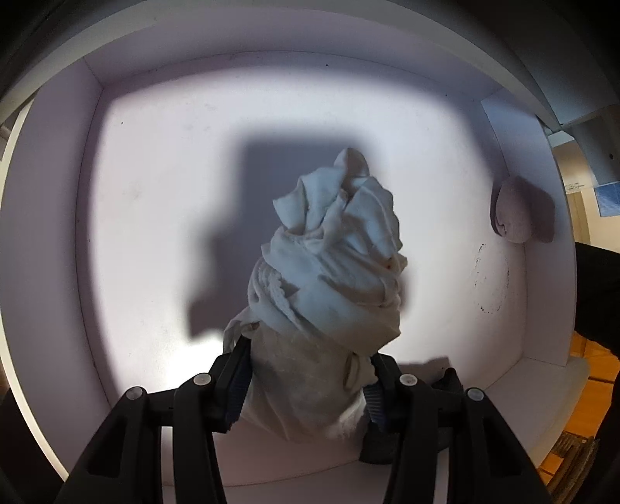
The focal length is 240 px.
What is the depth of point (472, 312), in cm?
18.2
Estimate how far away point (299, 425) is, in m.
0.089
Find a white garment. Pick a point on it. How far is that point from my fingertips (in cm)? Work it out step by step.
Where the fingertips would meet: pixel (305, 331), depth: about 13.1 cm
White garment: pixel (324, 298), depth: about 8.3 cm
Forward = object depth - fingertip depth = 8.3 - 13.1 = -4.8 cm
Right of the fingertips: about 0.6 cm
Down from the fingertips: about -2.5 cm
Straight-line distance = sqrt(forward^2 + right^2 + down^2) = sqrt((-4.8)^2 + 0.6^2 + (-2.5)^2) = 5.4 cm
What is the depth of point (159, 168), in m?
0.126
